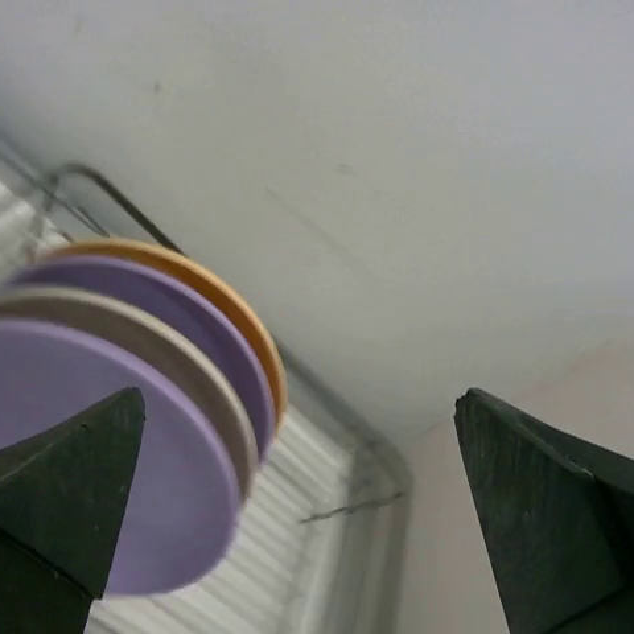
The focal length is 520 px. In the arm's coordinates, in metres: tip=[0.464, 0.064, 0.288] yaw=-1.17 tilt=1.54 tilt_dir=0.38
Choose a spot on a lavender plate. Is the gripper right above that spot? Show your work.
Lavender plate: pixel (124, 280)
Spot straight below the gripper: (2, 587)
Error right in the picture ≈ -0.026 m (measured in the arm's xy plane; from this camera angle, the point appears right of the landing spot)
Error up in the picture ≈ 0.118 m
Picture right, in the arm's axes = (cos(yaw), sin(yaw)) = (cos(-1.17), sin(-1.17)) = (0.390, -0.921)
Picture up, in the arm's axes = (-sin(yaw), cos(yaw)) = (0.921, 0.390)
Move = error right · picture right + error up · picture up = -0.026 · (0.390, -0.921) + 0.118 · (0.921, 0.390) = (0.099, 0.070) m
Goal = tip + move = (0.464, 0.064) + (0.099, 0.070) = (0.563, 0.134) m
Length of the move = √(0.099² + 0.070²) = 0.121 m
Lined up (within 0.02 m)? 0.121 ≥ 0.02, so no
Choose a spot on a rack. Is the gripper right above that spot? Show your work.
Rack: pixel (309, 567)
Spot straight below the gripper: (2, 587)
Error right in the picture ≈ 0.264 m
Error up in the picture ≈ 0.053 m
Picture right, in the arm's axes = (cos(yaw), sin(yaw)) = (cos(-1.17), sin(-1.17)) = (0.390, -0.921)
Picture up, in the arm's axes = (-sin(yaw), cos(yaw)) = (0.921, 0.390)
Move = error right · picture right + error up · picture up = 0.264 · (0.390, -0.921) + 0.053 · (0.921, 0.390) = (0.152, -0.222) m
Goal = tip + move = (0.464, 0.064) + (0.152, -0.222) = (0.616, -0.158) m
Length of the move = √(0.152² + (-0.222)²) = 0.269 m
Lined up (within 0.02 m)? 0.269 ≥ 0.02, so no
